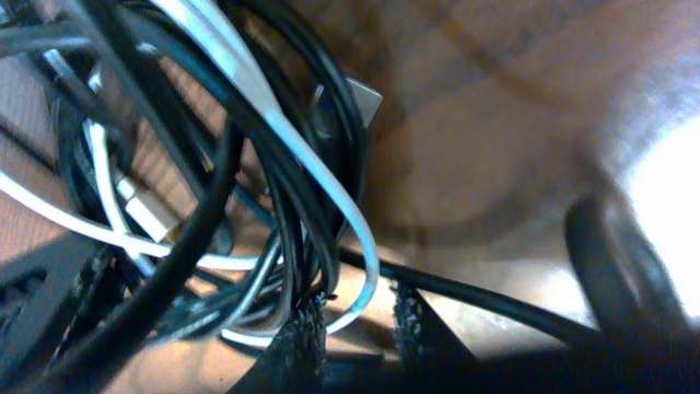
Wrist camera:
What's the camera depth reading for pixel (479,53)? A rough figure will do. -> 0.06 m
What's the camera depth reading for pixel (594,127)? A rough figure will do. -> 0.06 m
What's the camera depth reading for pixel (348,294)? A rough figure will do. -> 0.11 m
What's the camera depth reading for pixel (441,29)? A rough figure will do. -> 0.06 m
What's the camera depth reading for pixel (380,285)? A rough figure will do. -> 0.10 m
